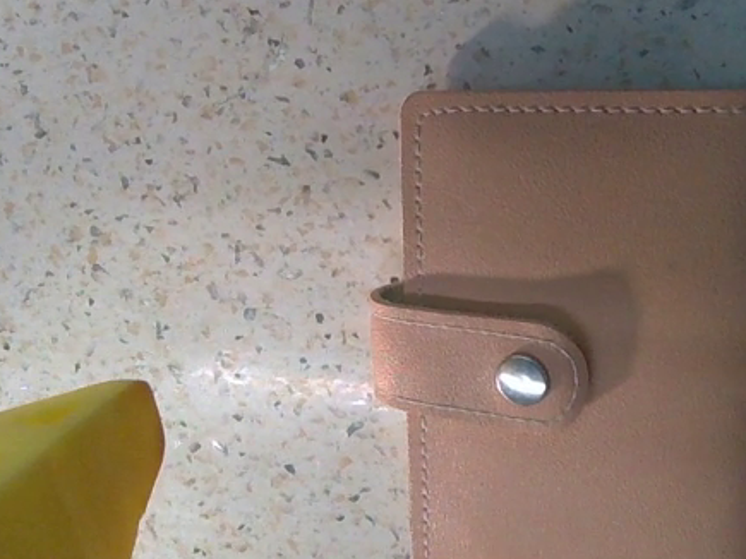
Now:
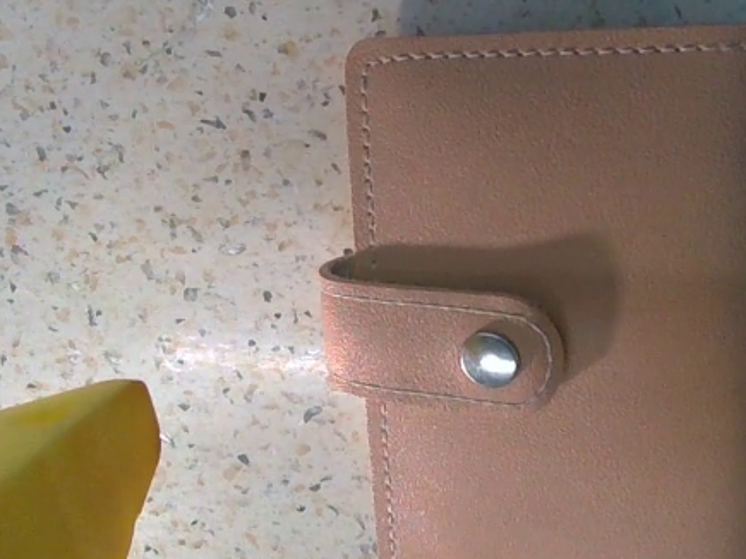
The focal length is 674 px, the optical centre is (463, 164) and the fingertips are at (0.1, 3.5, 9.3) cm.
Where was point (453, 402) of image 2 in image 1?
[488, 418]
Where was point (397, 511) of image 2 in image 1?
[431, 520]
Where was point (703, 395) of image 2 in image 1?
[715, 420]
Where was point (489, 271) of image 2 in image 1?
[523, 300]
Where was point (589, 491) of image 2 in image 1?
[608, 505]
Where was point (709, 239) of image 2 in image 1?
[721, 278]
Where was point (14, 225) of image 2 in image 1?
[96, 245]
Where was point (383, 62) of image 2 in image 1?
[435, 113]
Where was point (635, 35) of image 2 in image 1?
[658, 96]
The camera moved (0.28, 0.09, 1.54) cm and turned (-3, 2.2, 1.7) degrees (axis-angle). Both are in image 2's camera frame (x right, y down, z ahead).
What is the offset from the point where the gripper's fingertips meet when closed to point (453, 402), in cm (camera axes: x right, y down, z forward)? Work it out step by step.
Same point in image 1: (488, 418)
Lens distortion: small
Without the rotation = (488, 418) rotated by (3, -2.2, -1.7) degrees = (469, 378)
Disparity in y = 378 - 402 = -24 px
Pixels from centre = 378 - 164 = 214 px
Depth = (focal length × move down - pixels from centre × move ahead) / disparity = (674 × 0.09 - 214 × 1.54) / (-24) = (60.66 - 329.56) / (-24) = -268.9 / (-24) = 11.2 cm
Right of the camera = (x - centre x) × depth / focal length = (453 - 463) × 11.2 / 674 = -0.2 cm
Down from the camera = (y - centre y) × depth / focal length = (402 - 164) × 11.2 / 674 = 4.0 cm
Offset = (right, down, depth) - fingertips = (-0.2, 4.0, 11.2) - (0.1, 3.5, 9.3) = (-0.3, 0.5, 1.9) cm
Between the fingers? maybe
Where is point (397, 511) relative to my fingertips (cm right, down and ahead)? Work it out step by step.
Same point in image 1: (431, 520)
Lens distortion: small
Without the rotation = (431, 520) rotated by (3, -2.2, -1.7) degrees = (416, 478)
Disparity in y = 478 - 511 = -33 px
Pixels from centre = 478 - 164 = 314 px
Depth = (focal length × move down - pixels from centre × move ahead) / disparity = (674 × 0.09 - 314 × 1.54) / (-33) = (60.66 - 483.56) / (-33) = -422.9 / (-33) = 12.8 cm
Right of the camera = (x - centre x) × depth / focal length = (397 - 463) × 12.8 / 674 = -1.3 cm
Down from the camera = (y - centre y) × depth / focal length = (511 - 164) × 12.8 / 674 = 6.6 cm
Offset = (right, down, depth) - fingertips = (-1.3, 6.6, 12.8) - (0.1, 3.5, 9.3) = (-1.4, 3.1, 3.5) cm
Between the fingers? no
